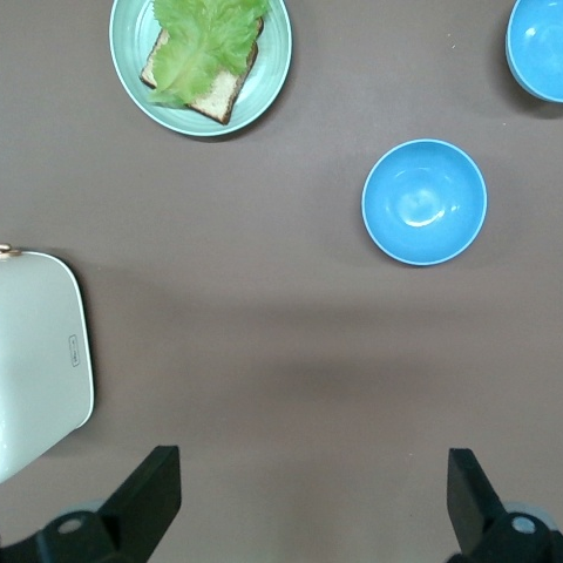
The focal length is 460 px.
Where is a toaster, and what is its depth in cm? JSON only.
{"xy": [29, 384], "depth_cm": 45.7}
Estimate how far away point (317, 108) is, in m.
0.520
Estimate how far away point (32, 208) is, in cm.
54.5
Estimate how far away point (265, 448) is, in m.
0.597
